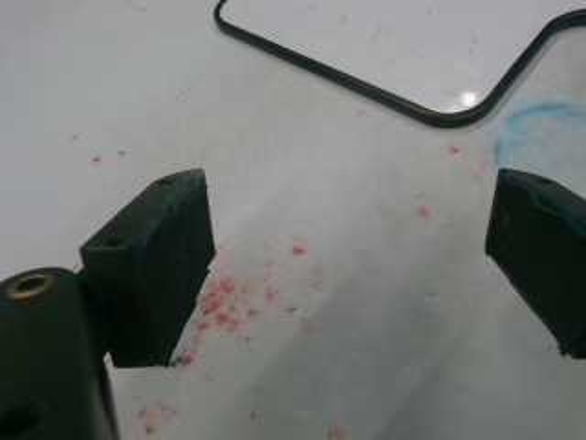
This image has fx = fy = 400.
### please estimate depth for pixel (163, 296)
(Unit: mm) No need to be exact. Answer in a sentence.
The z-distance from the camera to pixel (163, 296) is 84 mm.

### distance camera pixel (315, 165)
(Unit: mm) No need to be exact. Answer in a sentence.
The camera's distance to pixel (315, 165) comes out to 156 mm.

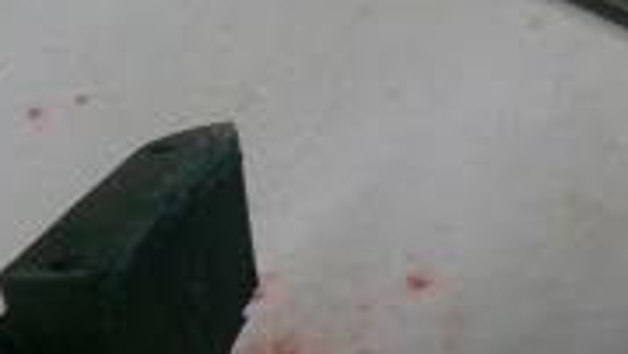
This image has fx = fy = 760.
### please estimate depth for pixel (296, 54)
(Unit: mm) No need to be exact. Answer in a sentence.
The z-distance from the camera to pixel (296, 54) is 182 mm.

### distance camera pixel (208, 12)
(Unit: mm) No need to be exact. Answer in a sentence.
The camera's distance to pixel (208, 12) comes out to 201 mm.

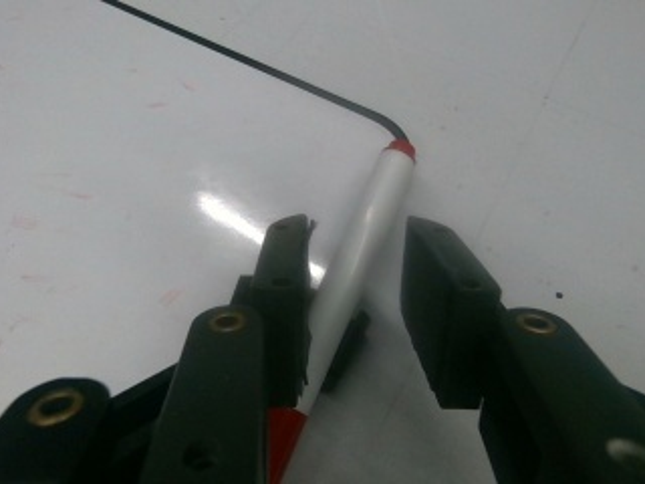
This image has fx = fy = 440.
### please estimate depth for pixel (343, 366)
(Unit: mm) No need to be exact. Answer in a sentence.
The z-distance from the camera to pixel (343, 366) is 109 mm.

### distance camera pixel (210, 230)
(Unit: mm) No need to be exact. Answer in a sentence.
The camera's distance to pixel (210, 230) comes out to 124 mm.

